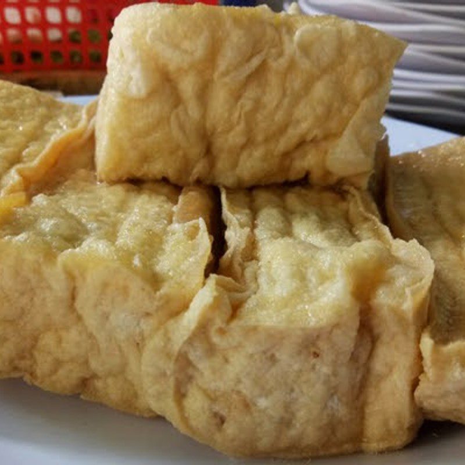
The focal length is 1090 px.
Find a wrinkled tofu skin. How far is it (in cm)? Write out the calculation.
Location: (240, 96)
Edges: (101, 99), (387, 94)
Span in the image = √((387 − 101)² + (99 − 94)²) = 286 px
Physical span ≈ 6.3 cm
Depth = focal length × physical span / span in the image = 1090 × 6.3 / 286 = 24.0 cm
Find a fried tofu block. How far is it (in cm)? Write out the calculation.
Location: (298, 331)
Edges: (205, 442), (386, 228)
Span in the image = √((386 − 205)² + (442 − 228)²) = 280 px
Physical span ≈ 5.3 cm
Depth = focal length × physical span / span in the image = 1090 × 5.3 / 280 = 20.6 cm
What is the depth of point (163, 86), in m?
0.23
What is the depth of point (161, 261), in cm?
21.3
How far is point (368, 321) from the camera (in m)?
0.20
